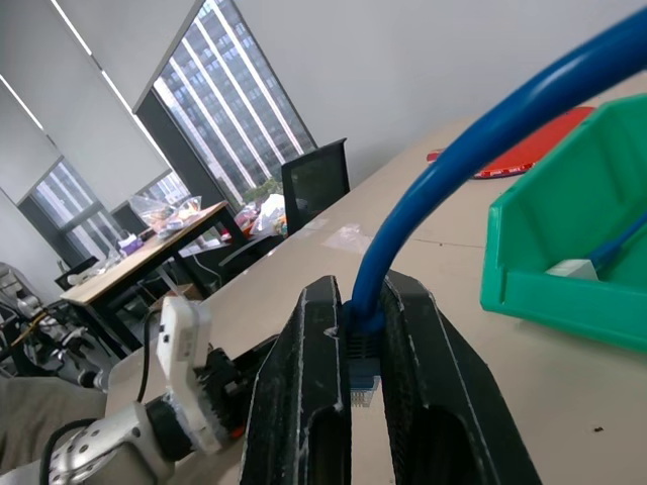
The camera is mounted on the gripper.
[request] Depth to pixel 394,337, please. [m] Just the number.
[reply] 0.072
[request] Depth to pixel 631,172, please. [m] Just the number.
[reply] 0.264
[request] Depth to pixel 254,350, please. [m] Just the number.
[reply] 0.321
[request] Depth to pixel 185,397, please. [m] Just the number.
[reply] 0.267
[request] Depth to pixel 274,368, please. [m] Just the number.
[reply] 0.067
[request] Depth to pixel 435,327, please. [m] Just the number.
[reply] 0.070
